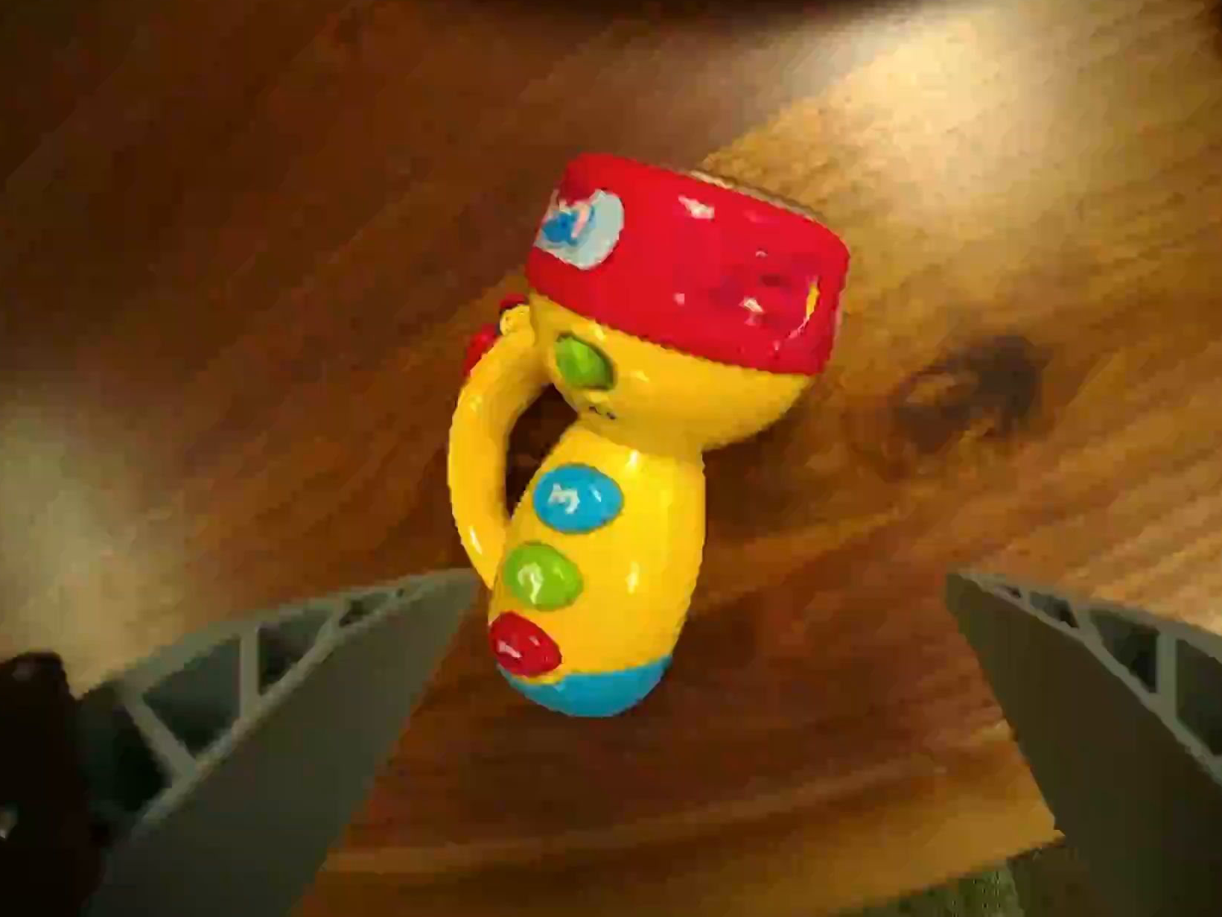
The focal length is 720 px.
A gripper closing on the flashlight toy needs an opening of about 7.6cm.
